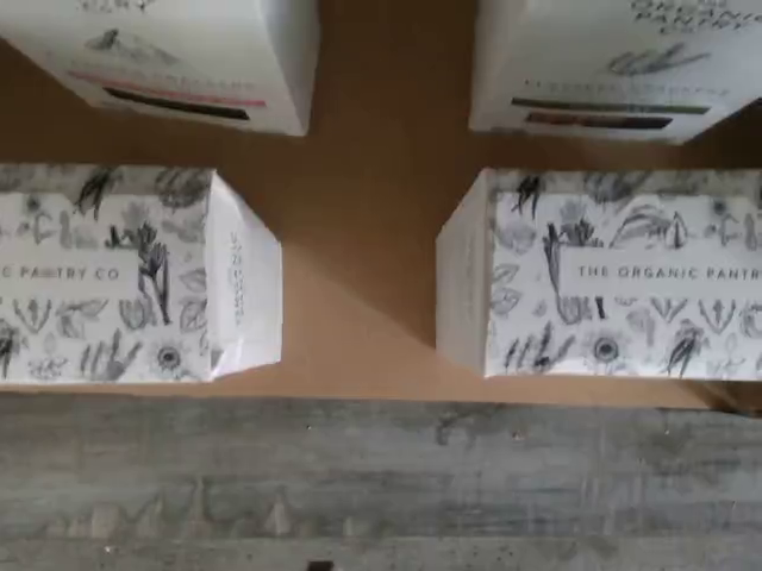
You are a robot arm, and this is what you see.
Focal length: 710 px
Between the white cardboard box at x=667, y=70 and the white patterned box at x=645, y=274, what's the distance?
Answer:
129 mm
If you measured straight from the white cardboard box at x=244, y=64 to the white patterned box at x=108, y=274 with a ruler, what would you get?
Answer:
128 mm
